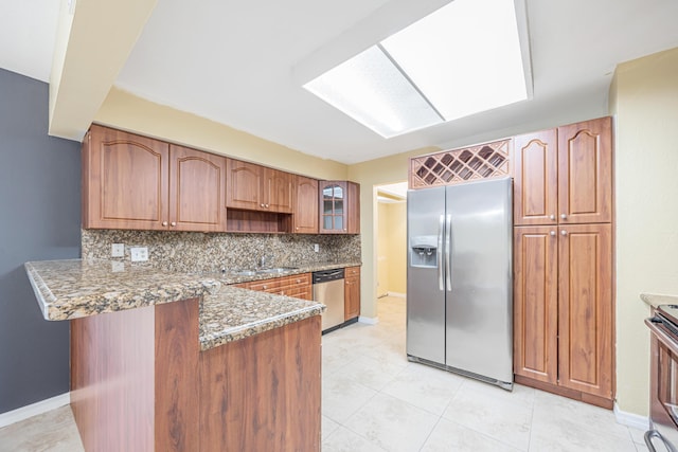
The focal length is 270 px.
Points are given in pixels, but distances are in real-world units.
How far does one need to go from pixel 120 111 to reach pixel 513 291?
3.53m

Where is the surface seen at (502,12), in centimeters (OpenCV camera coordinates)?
(80, -104, 130)

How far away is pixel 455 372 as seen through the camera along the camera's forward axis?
2518 mm

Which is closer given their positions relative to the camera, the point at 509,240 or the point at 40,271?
the point at 40,271

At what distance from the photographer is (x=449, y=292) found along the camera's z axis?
2.50m

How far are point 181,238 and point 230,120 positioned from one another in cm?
130

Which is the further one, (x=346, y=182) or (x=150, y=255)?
(x=346, y=182)

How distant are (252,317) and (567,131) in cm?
263

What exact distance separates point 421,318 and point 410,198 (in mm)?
1220

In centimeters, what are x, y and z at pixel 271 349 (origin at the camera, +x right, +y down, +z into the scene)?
(-24, 44, 95)

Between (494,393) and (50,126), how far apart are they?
13.0ft

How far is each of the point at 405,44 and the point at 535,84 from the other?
1.27 metres

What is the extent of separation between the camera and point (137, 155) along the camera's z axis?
86.3 inches

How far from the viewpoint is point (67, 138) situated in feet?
6.97

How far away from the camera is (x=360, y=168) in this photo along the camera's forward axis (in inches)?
164

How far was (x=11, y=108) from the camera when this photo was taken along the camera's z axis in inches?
75.0

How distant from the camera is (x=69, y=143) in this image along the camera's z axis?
7.04 ft

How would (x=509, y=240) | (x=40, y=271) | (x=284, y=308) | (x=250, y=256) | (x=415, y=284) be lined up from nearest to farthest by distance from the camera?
(x=284, y=308) < (x=40, y=271) < (x=509, y=240) < (x=415, y=284) < (x=250, y=256)

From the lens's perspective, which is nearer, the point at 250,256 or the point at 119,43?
the point at 119,43

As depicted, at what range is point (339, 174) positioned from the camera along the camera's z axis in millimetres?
4156

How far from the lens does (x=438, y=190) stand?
8.50 feet

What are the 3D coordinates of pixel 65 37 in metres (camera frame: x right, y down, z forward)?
(-1.21, -0.83, 1.17)

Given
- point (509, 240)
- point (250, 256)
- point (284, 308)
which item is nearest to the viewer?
point (284, 308)
